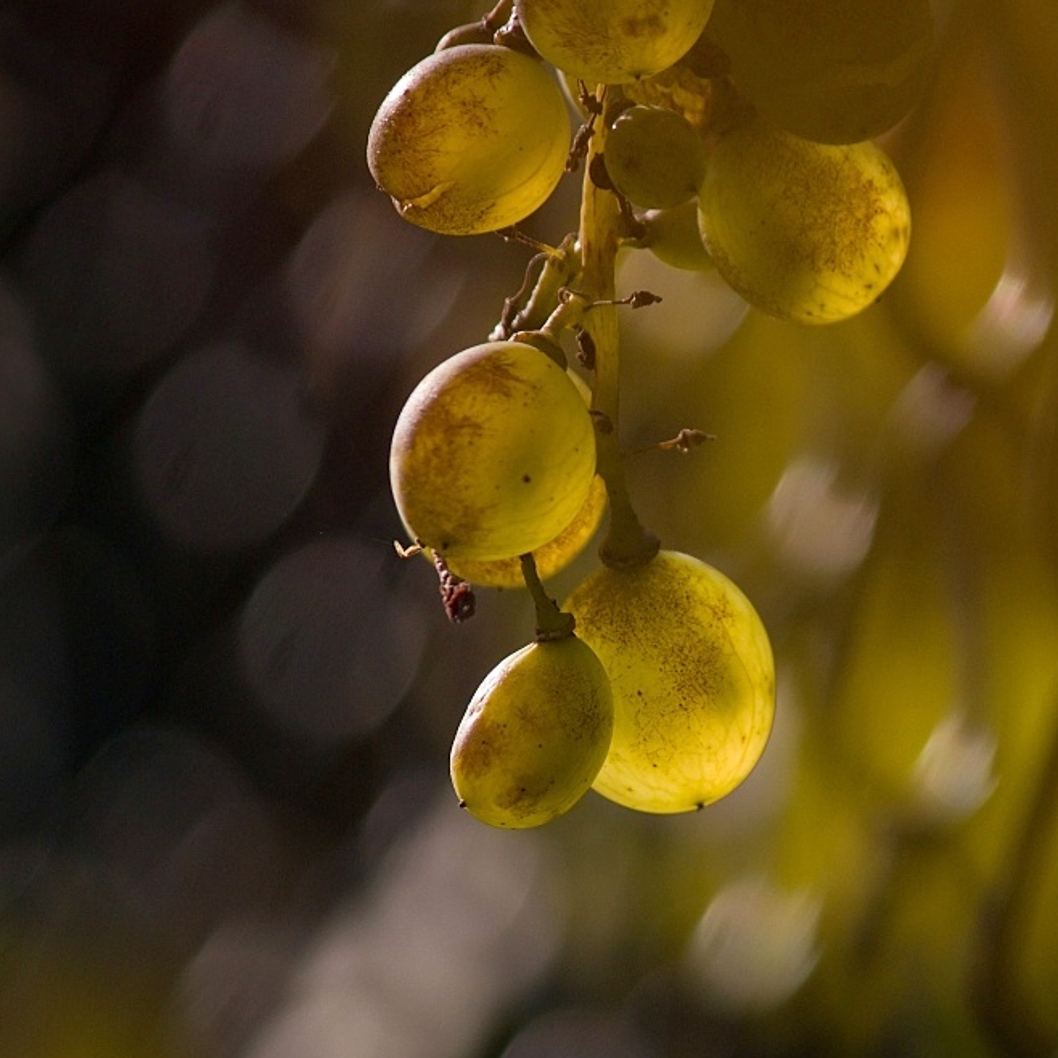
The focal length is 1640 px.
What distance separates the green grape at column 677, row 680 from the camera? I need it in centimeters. 11.2 cm.
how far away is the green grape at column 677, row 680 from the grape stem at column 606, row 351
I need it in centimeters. 2.3 cm.
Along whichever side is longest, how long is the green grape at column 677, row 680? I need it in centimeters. 1.8 cm.
